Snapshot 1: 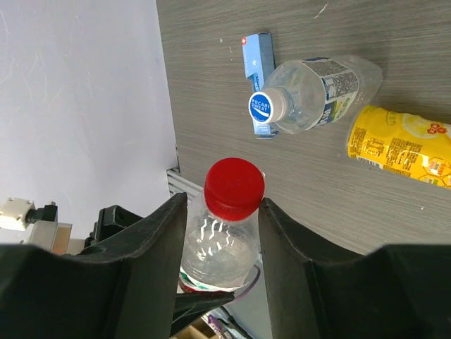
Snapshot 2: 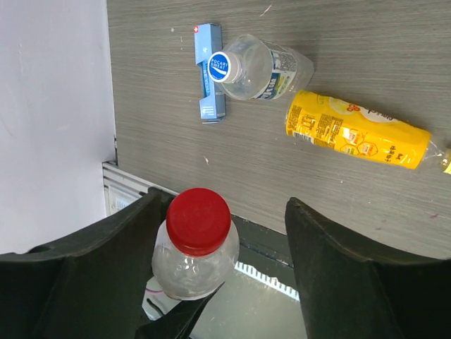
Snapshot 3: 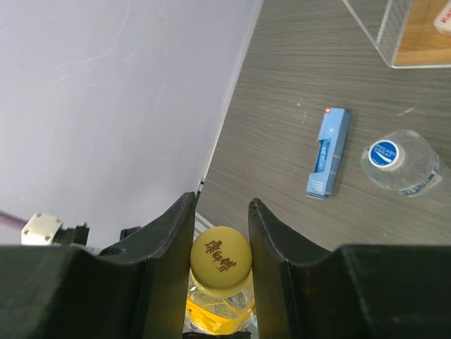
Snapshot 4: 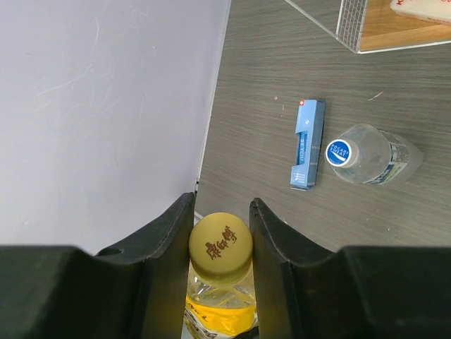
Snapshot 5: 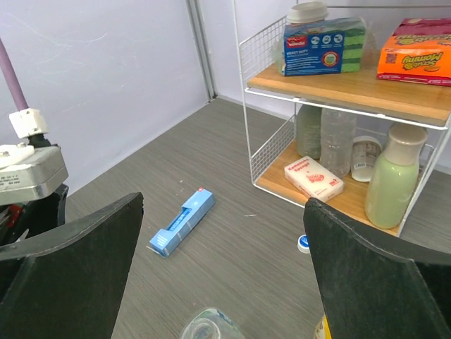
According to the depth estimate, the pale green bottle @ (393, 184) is 42.6 centimetres from the camera.
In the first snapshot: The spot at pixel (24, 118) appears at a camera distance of 58.6 centimetres.
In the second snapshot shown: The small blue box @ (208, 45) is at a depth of 47.1 centimetres.
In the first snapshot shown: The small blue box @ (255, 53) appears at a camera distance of 43.3 centimetres.
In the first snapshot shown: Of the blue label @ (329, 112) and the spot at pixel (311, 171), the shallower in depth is the blue label @ (329, 112).
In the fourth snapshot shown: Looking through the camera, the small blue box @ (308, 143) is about 50.6 centimetres away.
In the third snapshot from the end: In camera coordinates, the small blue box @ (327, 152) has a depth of 50.2 centimetres.
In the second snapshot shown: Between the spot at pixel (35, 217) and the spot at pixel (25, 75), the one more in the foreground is the spot at pixel (25, 75).
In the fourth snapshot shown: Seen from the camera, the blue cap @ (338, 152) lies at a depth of 29.1 centimetres.
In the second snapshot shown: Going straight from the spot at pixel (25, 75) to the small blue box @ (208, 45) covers 44.2 centimetres.
